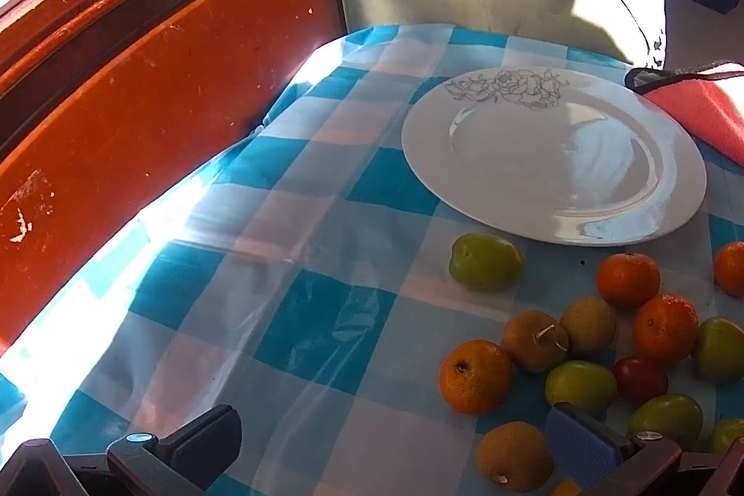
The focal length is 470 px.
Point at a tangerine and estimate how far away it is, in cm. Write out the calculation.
Pixel: (477, 372)
Edge pixels: (466, 414), (484, 340)
Size in the image = sqrt((484 - 466)**2 + (414 - 340)**2) = 76 px
Actual size ~ 3.1 cm
Distance from the camera = focal length * actual size / size in the image = 470 * 3.1 / 76 = 19.2 cm
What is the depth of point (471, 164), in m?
0.288
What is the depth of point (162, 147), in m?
0.280
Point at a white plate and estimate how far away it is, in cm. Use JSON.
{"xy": [547, 154], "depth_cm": 29.0}
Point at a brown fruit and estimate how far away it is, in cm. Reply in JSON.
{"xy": [512, 455], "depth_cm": 17.0}
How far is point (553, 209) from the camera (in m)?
0.257
